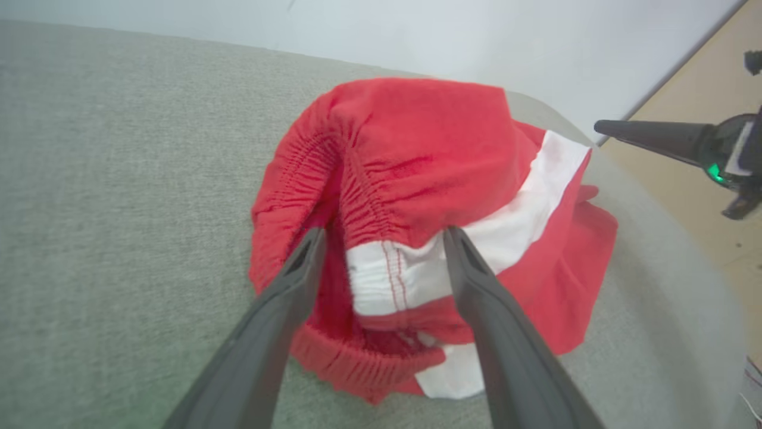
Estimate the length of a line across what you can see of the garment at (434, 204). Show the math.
Physical size ≈ 13.6 cm
Endpoints: (427, 396), (440, 80)
Size in the image = √((440 − 427)² + (396 − 80)²) = 316 px
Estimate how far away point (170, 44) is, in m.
0.23
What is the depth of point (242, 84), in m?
0.22
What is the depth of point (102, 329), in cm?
9.8
